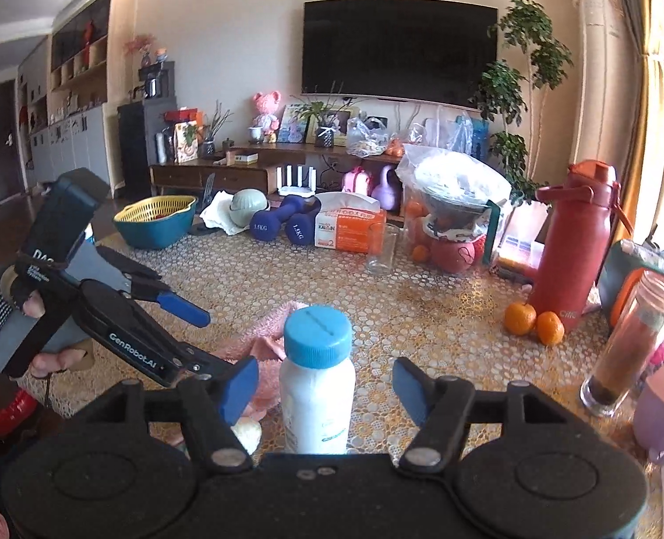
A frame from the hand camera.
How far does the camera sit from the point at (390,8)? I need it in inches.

58.0 inches

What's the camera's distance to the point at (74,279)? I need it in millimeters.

164 millimeters

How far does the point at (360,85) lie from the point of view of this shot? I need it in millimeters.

1794 millimeters

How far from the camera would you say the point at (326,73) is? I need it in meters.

1.830 meters

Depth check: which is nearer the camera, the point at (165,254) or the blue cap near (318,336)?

The blue cap near (318,336)

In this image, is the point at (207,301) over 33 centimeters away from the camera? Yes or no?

Yes

